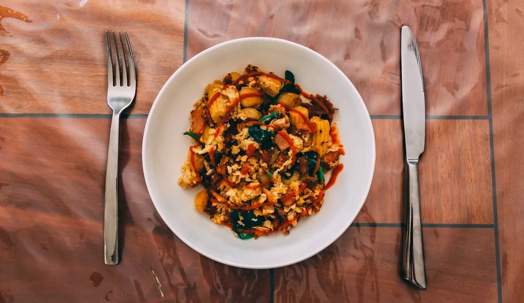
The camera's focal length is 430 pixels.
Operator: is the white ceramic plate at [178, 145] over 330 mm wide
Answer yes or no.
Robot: No.
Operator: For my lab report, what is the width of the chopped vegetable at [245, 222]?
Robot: Approximately 26 mm.
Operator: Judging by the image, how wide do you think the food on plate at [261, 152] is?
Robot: 137 mm or so.
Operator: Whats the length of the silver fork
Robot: 209 mm end to end.
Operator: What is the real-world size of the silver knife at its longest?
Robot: close to 238 mm
